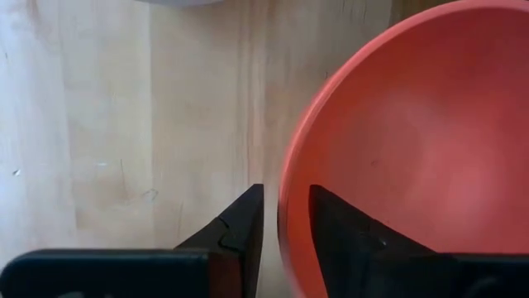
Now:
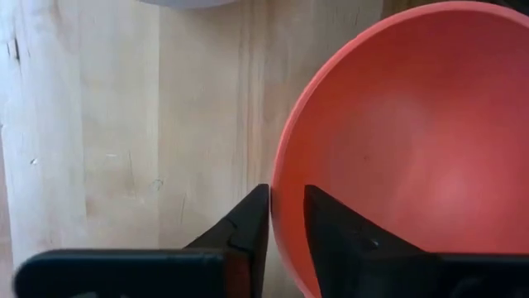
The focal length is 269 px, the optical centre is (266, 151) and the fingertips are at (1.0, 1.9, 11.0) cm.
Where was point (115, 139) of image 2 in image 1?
[105, 147]
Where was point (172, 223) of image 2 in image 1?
[168, 235]
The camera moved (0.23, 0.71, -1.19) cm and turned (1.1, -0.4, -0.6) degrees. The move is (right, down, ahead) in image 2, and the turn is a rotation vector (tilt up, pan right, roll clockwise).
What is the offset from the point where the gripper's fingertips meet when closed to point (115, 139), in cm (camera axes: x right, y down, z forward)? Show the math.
In image 1: (105, 147)
Lens distortion: small
Without the rotation = (105, 147) rotated by (-1.1, 0.4, 0.6) degrees = (108, 151)
Shift in y = 151 − 139 = 12 px
Pixels from centre = 151 − 151 = 0 px
Depth = (focal length × move down − pixels from centre × move ahead) / shift = (269 × 0.71 − 0 × (-1.19)) / 12 = (190.99 − 0) / 12 = 190.99 / 12 = 15.9 cm
Right of the camera = (x − centre x) × depth / focal length = (115 − 266) × 15.9 / 269 = -8.9 cm
Down from the camera = (y − centre y) × depth / focal length = (139 − 151) × 15.9 / 269 = -0.7 cm
From the fingertips = (right, down, depth) − fingertips = (-8.9, -0.7, 15.9) − (1.0, 1.9, 11.0) = (-9.9, -2.6, 4.9) cm
Is that point where the fingertips would close? no
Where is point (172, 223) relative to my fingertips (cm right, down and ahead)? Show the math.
In image 1: (168, 235)
Lens distortion: small
Without the rotation = (168, 235) rotated by (-1.1, 0.4, 0.6) degrees = (169, 239)
Shift in y = 239 − 223 = 16 px
Pixels from centre = 239 − 151 = 88 px
Depth = (focal length × move down − pixels from centre × move ahead) / shift = (269 × 0.71 − 88 × (-1.19)) / 16 = (190.99 − (-104.72)) / 16 = 295.71 / 16 = 18.5 cm
Right of the camera = (x − centre x) × depth / focal length = (172 − 266) × 18.5 / 269 = -6.5 cm
Down from the camera = (y − centre y) × depth / focal length = (223 − 151) × 18.5 / 269 = 5.0 cm
From the fingertips = (right, down, depth) − fingertips = (-6.5, 5.0, 18.5) − (1.0, 1.9, 11.0) = (-7.5, 3.1, 7.5) cm
Is that point where the fingertips would close? no
